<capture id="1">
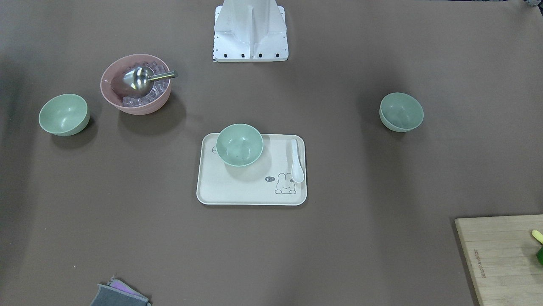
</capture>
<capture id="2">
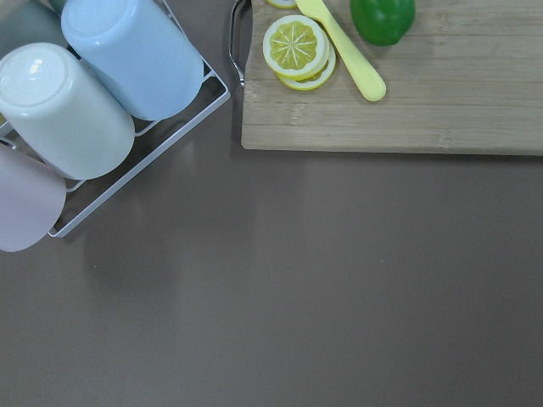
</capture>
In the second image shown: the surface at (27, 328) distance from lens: 396 millimeters
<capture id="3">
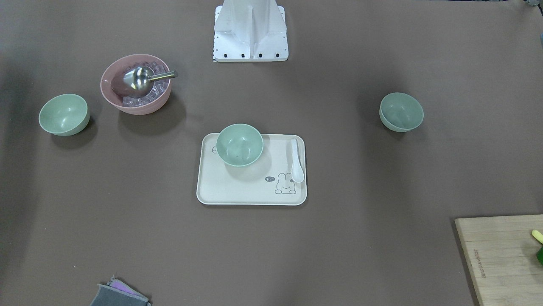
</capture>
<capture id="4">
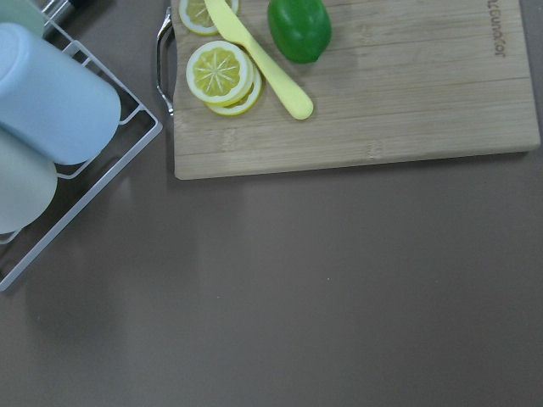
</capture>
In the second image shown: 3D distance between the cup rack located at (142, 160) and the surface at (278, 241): 161 millimeters
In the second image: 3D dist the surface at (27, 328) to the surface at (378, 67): 431 millimeters
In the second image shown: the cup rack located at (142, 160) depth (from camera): 399 millimeters
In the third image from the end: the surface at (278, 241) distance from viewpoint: 380 millimeters
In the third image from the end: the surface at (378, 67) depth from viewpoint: 373 millimeters
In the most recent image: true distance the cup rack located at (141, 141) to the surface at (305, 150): 160 millimeters
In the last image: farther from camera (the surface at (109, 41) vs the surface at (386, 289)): the surface at (109, 41)
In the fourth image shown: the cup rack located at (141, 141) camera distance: 384 millimeters
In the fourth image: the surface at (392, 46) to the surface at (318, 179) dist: 142 millimeters
